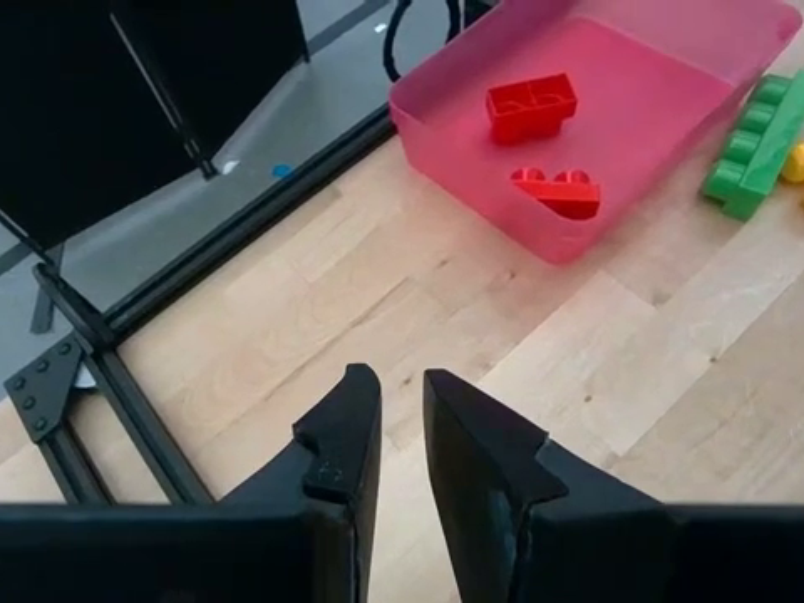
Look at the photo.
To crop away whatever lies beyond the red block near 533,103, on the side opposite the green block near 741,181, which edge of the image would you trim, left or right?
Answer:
left
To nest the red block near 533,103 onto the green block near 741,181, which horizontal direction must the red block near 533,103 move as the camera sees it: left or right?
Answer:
right
